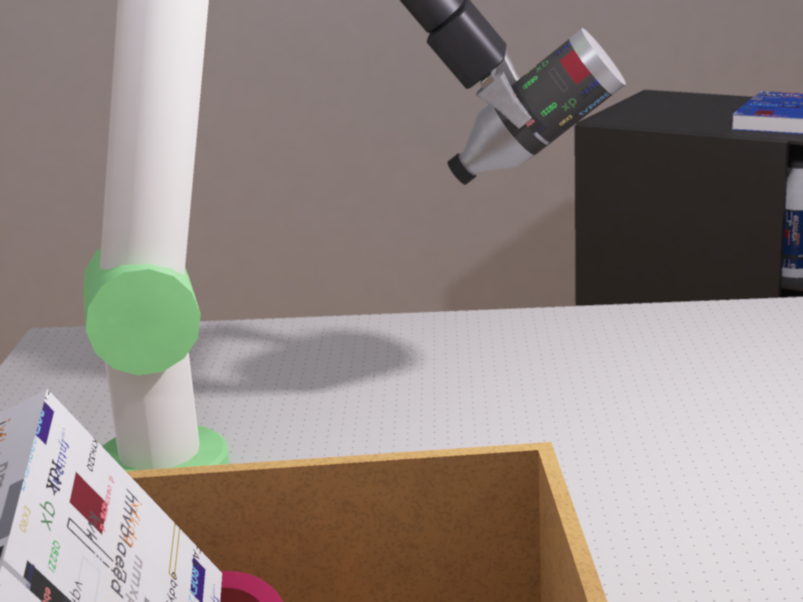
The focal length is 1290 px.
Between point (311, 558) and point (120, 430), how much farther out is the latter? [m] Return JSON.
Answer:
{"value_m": 0.27}
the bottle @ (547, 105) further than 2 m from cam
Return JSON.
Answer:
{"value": false}
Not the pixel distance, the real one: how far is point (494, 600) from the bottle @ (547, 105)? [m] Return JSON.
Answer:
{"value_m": 0.48}
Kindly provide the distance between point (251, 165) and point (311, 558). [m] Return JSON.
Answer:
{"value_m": 2.56}
